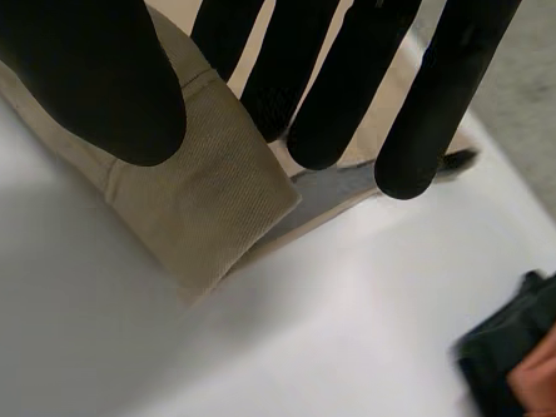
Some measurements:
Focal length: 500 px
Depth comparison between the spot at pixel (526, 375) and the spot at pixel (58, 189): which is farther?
The spot at pixel (526, 375), I'd say.
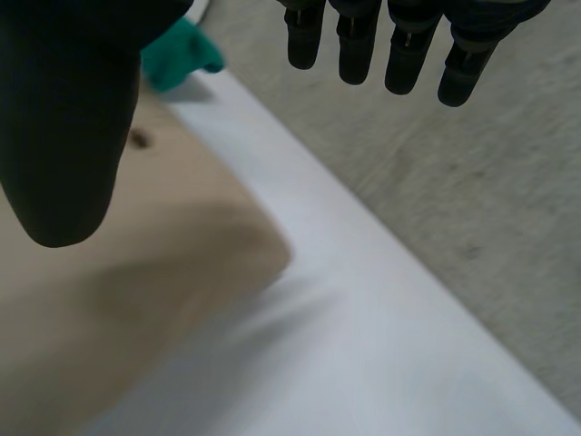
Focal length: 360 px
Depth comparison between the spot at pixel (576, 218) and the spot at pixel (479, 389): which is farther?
The spot at pixel (576, 218), I'd say.
